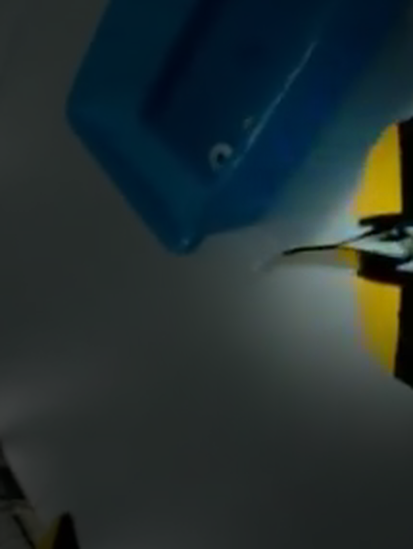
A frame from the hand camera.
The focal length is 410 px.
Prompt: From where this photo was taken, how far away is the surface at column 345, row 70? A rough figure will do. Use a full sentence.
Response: The surface at column 345, row 70 appears at a camera distance of 150 mm.

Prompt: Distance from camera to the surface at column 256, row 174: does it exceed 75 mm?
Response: yes

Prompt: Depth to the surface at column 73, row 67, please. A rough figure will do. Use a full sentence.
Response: The surface at column 73, row 67 sits 292 mm from the camera.

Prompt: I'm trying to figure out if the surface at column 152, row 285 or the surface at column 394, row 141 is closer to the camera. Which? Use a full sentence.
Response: Looking at the surface at column 152, row 285 and the surface at column 394, row 141, what sits nearer the lens is the surface at column 394, row 141.

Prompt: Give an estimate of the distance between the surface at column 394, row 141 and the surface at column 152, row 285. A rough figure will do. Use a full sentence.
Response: From the surface at column 394, row 141 to the surface at column 152, row 285 it is 210 mm.

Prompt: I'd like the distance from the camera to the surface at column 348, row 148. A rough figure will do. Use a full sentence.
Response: The camera sees the surface at column 348, row 148 at a depth of 172 mm.

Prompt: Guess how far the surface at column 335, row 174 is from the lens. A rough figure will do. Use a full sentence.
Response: The camera is separated from the surface at column 335, row 174 by 179 mm.

